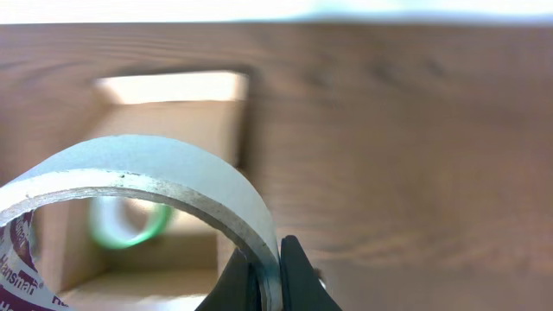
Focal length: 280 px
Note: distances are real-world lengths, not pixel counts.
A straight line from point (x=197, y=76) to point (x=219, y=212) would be 14.3 inches long.
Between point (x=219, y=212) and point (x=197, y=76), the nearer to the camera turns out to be point (x=219, y=212).
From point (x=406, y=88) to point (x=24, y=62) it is 23.0 inches.
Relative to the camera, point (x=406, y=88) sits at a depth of 15.6 inches.
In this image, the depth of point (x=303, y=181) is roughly 15.3 inches.
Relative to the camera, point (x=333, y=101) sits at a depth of 15.8 inches.
